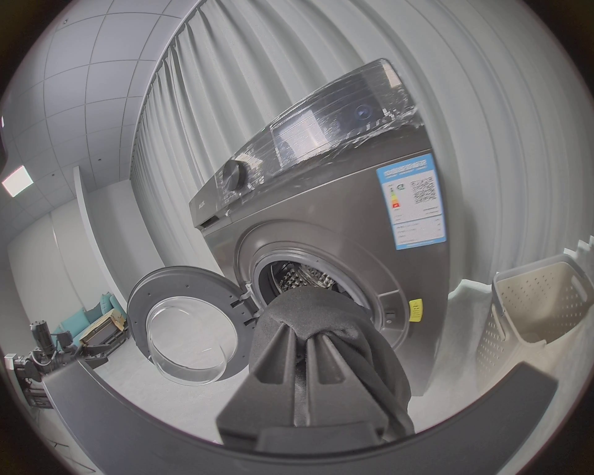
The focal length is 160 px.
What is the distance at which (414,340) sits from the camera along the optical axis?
9.33 inches

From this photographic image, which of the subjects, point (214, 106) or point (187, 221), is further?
point (187, 221)

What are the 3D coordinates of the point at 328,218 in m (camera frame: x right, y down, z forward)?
(0.045, -0.027, 0.233)

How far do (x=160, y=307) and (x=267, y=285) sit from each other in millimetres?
339

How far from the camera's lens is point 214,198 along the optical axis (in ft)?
1.15

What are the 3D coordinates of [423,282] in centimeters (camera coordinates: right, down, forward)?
(18.4, 6.6, 19.3)

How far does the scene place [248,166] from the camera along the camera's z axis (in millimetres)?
263

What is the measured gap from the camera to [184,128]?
1012 millimetres

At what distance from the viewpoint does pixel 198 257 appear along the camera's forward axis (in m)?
1.74

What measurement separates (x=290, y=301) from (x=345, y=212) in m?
0.15

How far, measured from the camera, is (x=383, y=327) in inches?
10.68

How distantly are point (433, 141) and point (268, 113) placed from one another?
0.86 m

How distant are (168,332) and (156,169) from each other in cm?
220.8

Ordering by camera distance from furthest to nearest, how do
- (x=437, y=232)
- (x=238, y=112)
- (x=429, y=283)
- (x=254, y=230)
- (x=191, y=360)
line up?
(x=238, y=112) → (x=191, y=360) → (x=254, y=230) → (x=429, y=283) → (x=437, y=232)

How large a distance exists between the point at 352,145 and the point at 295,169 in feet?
0.28

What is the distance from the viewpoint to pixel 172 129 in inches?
43.43

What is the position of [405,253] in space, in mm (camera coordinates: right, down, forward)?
(147, 23, 193)

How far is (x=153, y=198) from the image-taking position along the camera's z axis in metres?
1.96

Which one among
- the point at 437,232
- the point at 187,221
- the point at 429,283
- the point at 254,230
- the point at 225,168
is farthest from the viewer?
the point at 187,221

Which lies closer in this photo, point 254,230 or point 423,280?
point 423,280

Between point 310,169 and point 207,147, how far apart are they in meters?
1.15

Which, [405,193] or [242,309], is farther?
[242,309]

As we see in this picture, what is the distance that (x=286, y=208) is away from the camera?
0.26 m
